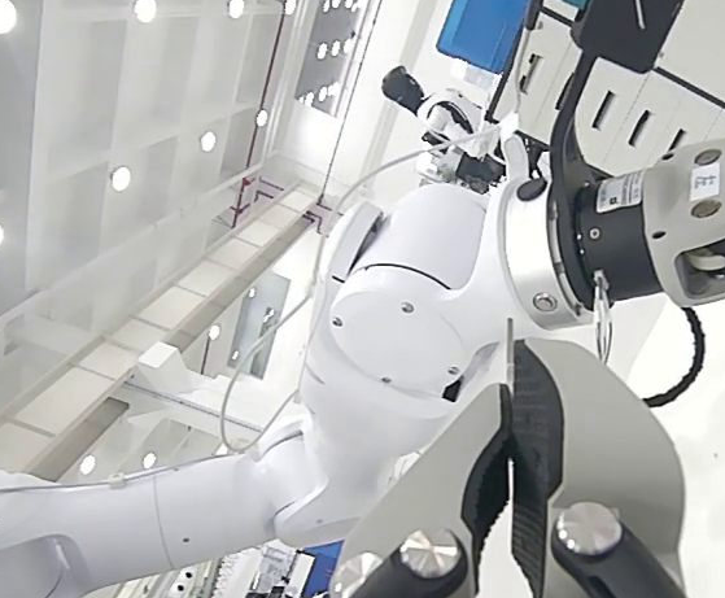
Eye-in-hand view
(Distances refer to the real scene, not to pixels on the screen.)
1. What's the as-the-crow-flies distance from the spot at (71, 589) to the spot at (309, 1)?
Estimated: 6.29 m.
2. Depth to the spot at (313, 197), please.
About 6.35 m from the camera.
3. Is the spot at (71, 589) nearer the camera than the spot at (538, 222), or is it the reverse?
The spot at (538, 222) is nearer the lens.
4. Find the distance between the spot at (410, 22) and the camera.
Close to 5.91 m.
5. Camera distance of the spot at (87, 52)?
It's 4.36 m away.
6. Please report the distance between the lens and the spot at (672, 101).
The camera is 1.90 m from the spot at (672, 101).
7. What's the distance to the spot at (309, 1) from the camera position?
I'd say 6.08 m.
